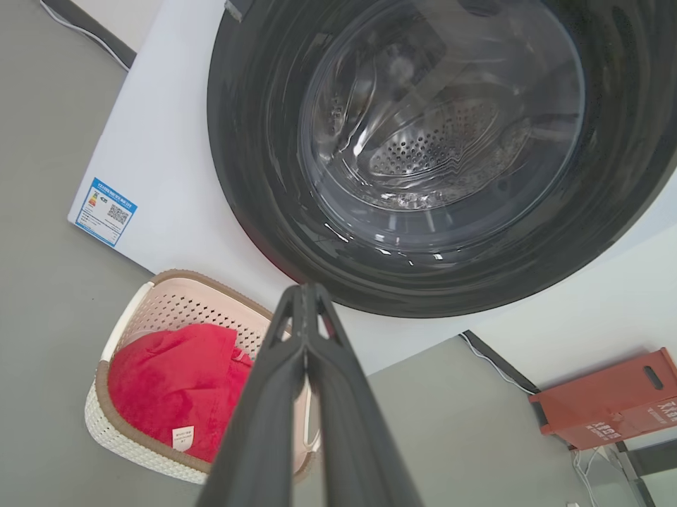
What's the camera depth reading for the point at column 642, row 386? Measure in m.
1.133 metres or so.
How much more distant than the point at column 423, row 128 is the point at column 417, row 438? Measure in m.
My estimate is 0.424 metres.
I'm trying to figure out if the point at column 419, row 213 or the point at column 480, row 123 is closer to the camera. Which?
The point at column 480, row 123, it seems.
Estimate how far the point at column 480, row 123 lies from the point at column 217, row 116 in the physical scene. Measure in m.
Estimated: 0.291 metres.
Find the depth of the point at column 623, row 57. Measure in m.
Maybe 0.298 metres.
